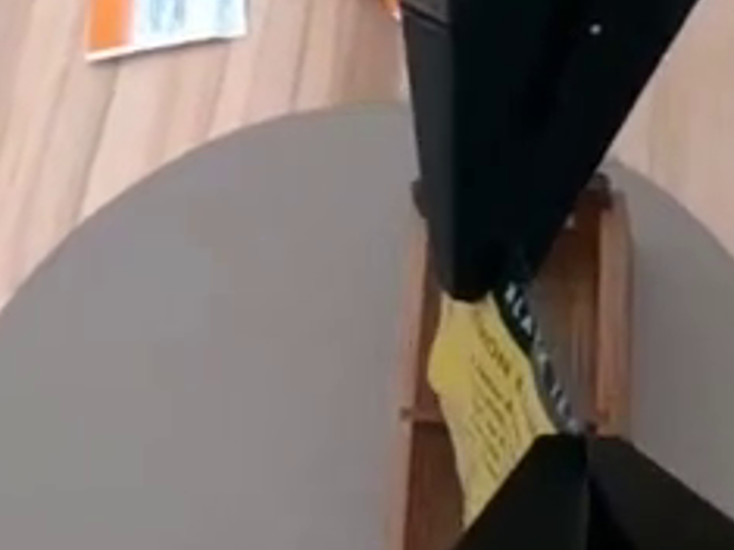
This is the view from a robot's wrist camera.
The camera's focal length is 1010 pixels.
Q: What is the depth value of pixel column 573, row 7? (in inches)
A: 4.3
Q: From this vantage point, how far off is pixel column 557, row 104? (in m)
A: 0.114
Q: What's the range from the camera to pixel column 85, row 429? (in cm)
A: 44.1
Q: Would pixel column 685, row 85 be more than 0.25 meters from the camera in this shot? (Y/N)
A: Y
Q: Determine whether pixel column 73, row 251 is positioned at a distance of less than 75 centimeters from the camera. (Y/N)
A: Y
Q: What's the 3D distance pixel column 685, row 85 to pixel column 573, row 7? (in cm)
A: 33.0
